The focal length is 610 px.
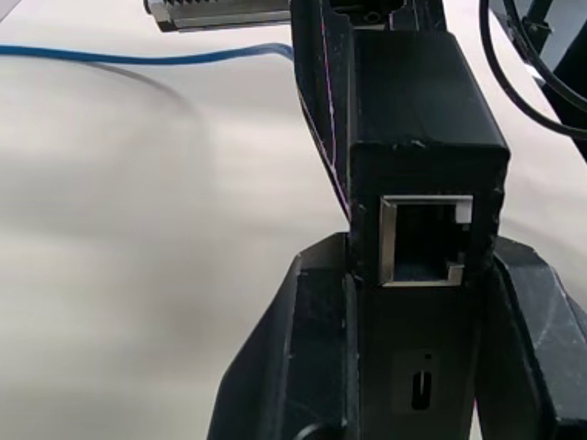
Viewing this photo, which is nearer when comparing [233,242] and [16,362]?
[16,362]

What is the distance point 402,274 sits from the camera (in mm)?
81

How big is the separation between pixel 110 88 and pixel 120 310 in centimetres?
17.0

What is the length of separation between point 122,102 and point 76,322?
16.0 centimetres

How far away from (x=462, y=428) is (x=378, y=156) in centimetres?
4.6

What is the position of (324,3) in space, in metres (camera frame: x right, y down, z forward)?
(0.007, -0.046, 0.130)

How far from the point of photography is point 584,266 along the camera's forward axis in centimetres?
31.0

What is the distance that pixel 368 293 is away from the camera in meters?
0.081

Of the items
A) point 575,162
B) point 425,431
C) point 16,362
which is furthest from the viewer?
point 575,162

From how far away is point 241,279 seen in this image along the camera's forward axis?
0.263 meters

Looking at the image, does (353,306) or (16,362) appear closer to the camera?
(353,306)

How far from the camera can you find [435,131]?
7.5 centimetres

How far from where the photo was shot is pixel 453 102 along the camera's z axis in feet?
0.267

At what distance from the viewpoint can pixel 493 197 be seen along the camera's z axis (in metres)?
0.075

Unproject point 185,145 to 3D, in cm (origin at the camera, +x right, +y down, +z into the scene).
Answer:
(-5.7, -4.0, 33.3)

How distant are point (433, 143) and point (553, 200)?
313 mm

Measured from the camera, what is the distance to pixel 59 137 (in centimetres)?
32.0

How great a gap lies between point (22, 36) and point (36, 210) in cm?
16.9

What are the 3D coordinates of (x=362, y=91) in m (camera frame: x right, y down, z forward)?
(0.010, -0.018, 0.085)

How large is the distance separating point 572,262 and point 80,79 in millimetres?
296

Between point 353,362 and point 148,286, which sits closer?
point 353,362

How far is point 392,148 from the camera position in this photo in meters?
0.073

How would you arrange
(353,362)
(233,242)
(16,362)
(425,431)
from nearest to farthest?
(353,362) < (425,431) < (16,362) < (233,242)
